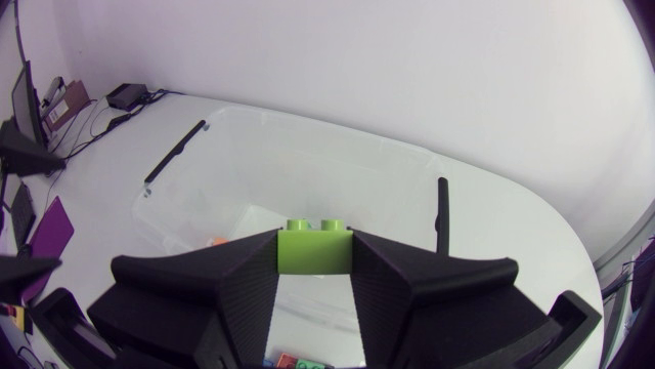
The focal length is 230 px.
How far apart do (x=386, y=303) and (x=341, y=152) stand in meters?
0.22

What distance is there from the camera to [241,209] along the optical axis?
1.200 feet

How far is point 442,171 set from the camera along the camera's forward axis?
20.9cm

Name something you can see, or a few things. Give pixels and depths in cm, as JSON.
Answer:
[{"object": "lime brick", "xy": [314, 249], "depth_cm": 9.2}]

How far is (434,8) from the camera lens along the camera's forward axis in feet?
0.99

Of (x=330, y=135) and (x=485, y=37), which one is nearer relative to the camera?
(x=330, y=135)

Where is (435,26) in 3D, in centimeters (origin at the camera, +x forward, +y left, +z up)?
(32.4, -21.4, 26.8)

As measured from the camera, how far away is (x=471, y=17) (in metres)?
0.28

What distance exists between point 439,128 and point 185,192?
49.8 cm

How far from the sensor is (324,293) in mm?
293

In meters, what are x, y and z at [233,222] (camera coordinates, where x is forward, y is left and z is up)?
(0.354, 0.136, -0.081)

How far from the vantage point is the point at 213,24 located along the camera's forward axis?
18.13 inches

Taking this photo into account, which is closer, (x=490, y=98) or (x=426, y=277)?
(x=426, y=277)

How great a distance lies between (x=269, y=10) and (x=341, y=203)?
423 mm

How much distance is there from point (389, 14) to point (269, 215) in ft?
1.38

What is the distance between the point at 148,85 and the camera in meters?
0.72

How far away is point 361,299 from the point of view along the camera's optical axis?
75 millimetres
